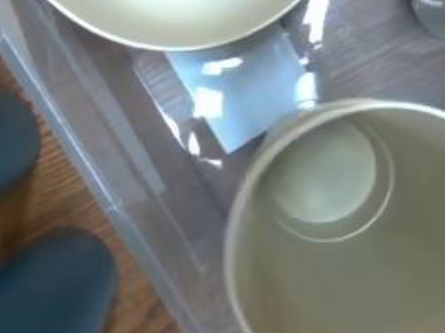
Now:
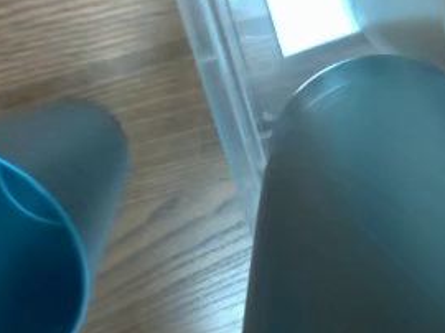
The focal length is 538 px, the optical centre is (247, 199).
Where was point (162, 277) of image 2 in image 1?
out of view
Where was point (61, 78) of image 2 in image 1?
[46, 213]
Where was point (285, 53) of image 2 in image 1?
[228, 151]
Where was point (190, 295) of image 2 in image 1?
out of view
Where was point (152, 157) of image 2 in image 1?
[136, 263]
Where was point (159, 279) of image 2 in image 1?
out of view
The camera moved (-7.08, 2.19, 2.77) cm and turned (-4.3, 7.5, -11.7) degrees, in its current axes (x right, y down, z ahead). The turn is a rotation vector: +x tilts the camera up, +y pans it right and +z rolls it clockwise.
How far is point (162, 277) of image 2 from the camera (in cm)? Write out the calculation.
Match in image 1: out of view, so can't triangulate
Depth by eye: about 36.2 cm
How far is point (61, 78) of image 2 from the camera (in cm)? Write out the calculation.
Match in image 1: (46, 213)
Lens distortion: small
Without the rotation = (46, 213) rotated by (4.3, -7.5, 11.7) degrees = (-34, 121)
Parallax in x = -34 - 61 = -95 px
Pixels from centre = -34 - 247 = -281 px
Depth = (focal length * move right - pixels from centre * move ahead) / parallax = (538 * (-7.08) - (-281) * 2.77) / (-95) = (-3809.04 - (-778.37)) / (-95) = -3030.67 / (-95) = 31.9 cm
